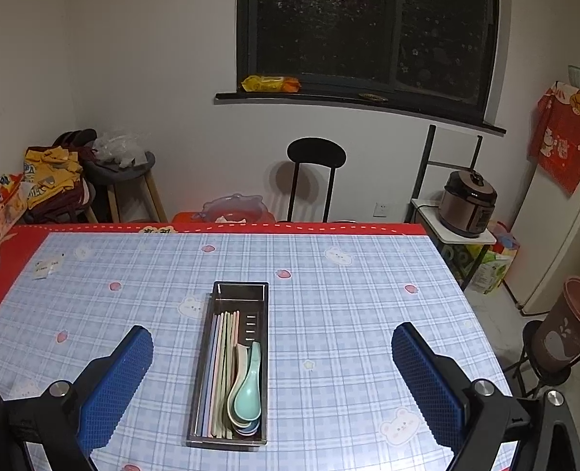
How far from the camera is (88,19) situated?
0.856m

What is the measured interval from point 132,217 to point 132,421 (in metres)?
1.359

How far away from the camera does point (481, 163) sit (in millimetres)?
1453

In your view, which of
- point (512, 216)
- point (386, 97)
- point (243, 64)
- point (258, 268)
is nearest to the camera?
point (258, 268)

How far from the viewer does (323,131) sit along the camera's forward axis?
1326mm

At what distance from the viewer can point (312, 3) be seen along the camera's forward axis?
1052mm

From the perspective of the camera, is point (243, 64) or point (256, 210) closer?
point (243, 64)

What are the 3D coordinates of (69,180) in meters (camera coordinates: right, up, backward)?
(-0.788, 0.204, -0.839)

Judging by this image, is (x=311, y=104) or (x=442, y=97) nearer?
(x=311, y=104)

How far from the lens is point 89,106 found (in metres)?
1.111

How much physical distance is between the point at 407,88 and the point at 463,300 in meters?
1.227

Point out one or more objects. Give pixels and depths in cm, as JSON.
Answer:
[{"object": "tray", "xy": [226, 445], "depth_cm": 31.9}, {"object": "spoons", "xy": [247, 397], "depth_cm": 35.1}, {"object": "chopsticks", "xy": [219, 374], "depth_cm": 40.4}]

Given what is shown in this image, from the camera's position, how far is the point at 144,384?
375mm

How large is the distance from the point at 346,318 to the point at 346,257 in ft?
0.561

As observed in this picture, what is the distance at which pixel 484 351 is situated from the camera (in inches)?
17.50

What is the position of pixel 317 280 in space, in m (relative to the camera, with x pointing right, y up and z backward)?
(0.055, -0.090, -0.590)

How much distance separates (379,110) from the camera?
1.281 metres

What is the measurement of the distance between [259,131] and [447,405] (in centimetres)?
135.8
